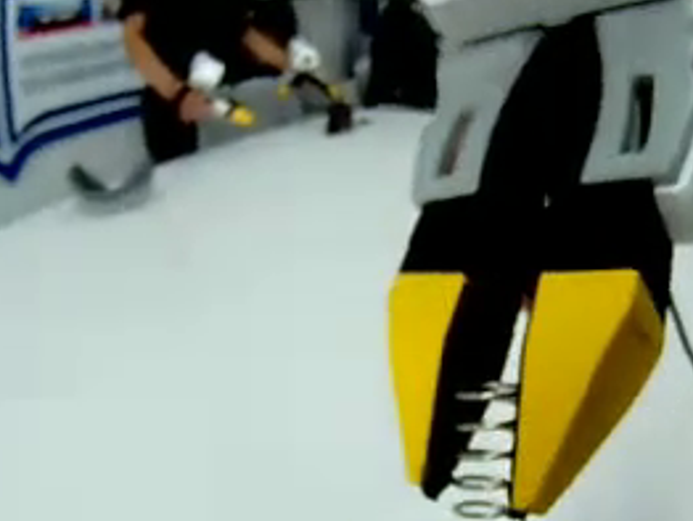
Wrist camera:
Q1. Pixel (220, 204) is less than 2.1 metres from camera, true?
A1. yes

Q2. Compare the depth of pixel (527, 3) and pixel (384, 466). Which is farther?
A2. pixel (384, 466)

Q3. Tell me the distance from the viewpoint to pixel (324, 305). Give it in m.
A3. 0.607 metres

Q4. How far from the camera would you say pixel (191, 493) is in m?
A4. 0.364 metres

Q5. What's the straight distance from pixel (191, 493) over to pixel (220, 204) in m?
A5. 0.643 metres

Q6. how far between pixel (646, 181) and pixel (424, 122)
Give it in m.
A6. 1.534 metres

Q7. Pixel (424, 122) is further than pixel (646, 181) by how much in m?
A7. 1.478 metres

